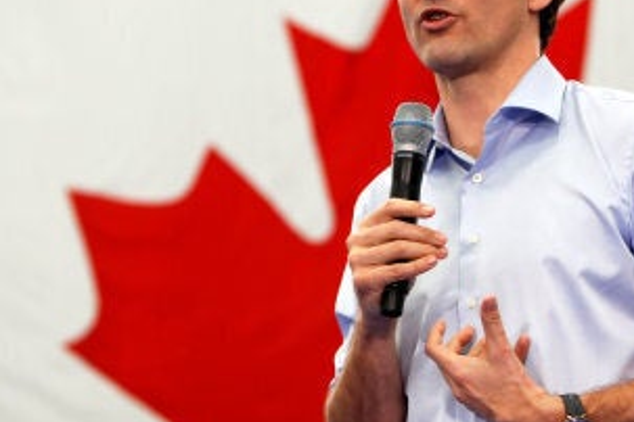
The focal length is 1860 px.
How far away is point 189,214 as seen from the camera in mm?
8106

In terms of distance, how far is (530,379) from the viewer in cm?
203

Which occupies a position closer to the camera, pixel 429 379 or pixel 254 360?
pixel 429 379

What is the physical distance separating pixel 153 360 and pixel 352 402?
5924mm

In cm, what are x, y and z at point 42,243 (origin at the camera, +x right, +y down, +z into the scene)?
(-121, 14, 818)

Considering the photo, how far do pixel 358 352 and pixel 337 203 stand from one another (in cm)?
576

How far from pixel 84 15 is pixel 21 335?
1442 millimetres

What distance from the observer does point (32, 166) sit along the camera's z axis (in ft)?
27.0

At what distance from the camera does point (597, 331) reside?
2.07 meters

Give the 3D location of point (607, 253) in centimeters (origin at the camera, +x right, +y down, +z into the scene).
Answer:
(33, 5, 209)

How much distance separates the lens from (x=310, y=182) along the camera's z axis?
26.2 feet

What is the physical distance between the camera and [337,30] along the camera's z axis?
26.1 ft

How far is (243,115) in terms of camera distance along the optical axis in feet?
26.6

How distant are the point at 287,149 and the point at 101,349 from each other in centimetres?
119

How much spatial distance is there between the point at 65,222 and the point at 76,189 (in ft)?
0.51

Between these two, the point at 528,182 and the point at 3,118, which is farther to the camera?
the point at 3,118

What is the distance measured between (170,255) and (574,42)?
1967 mm

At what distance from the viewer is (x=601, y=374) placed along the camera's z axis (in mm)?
2058

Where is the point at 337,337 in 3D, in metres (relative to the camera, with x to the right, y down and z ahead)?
(0.09, 0.53, 7.77)

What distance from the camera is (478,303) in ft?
6.95
